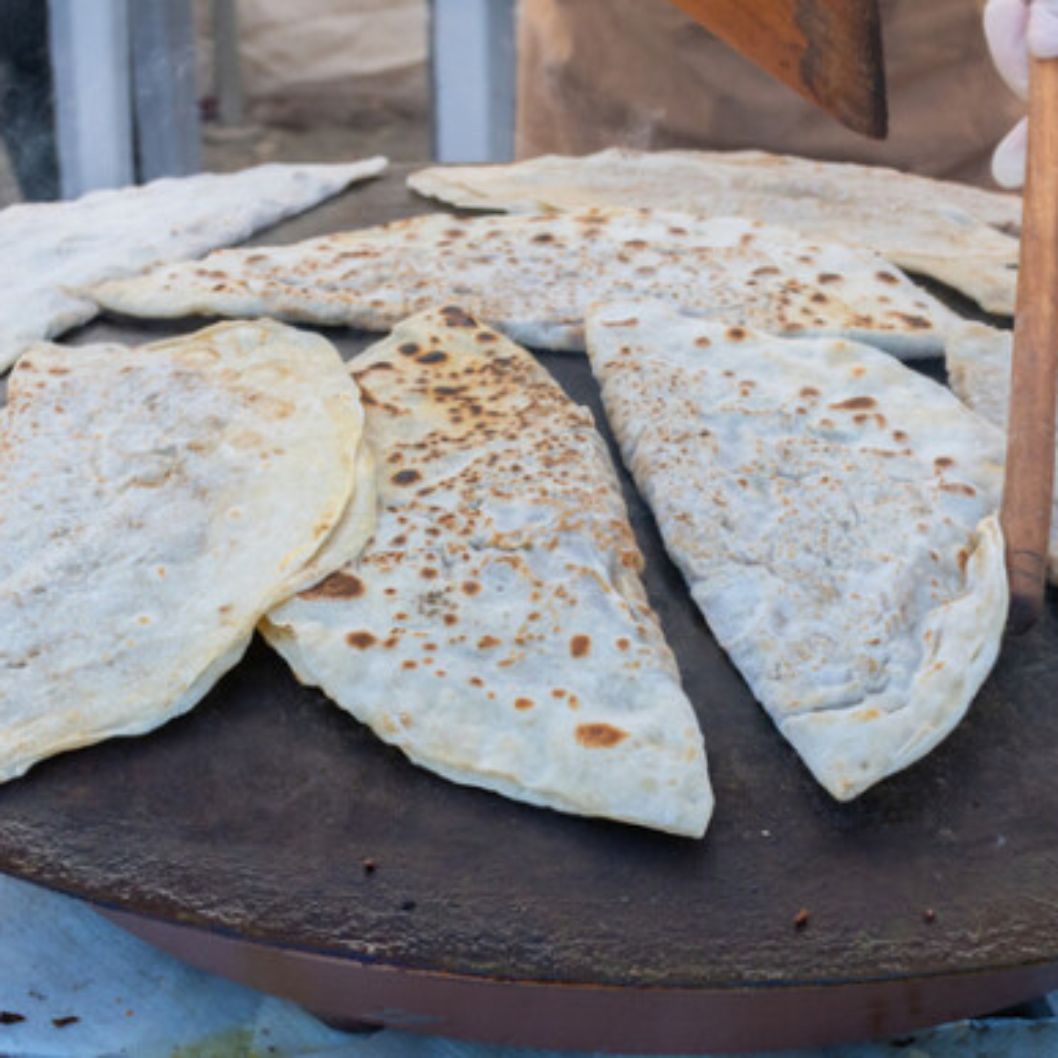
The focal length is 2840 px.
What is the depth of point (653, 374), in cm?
128.5
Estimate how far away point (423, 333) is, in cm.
130.9
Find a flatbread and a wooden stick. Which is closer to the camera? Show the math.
Flatbread: pixel (546, 275), depth: about 136.6 cm
Wooden stick: pixel (1034, 349), depth: about 117.4 cm
Compare the depths: 117.4 < 136.6
Closer to the camera: wooden stick
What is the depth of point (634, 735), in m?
1.10
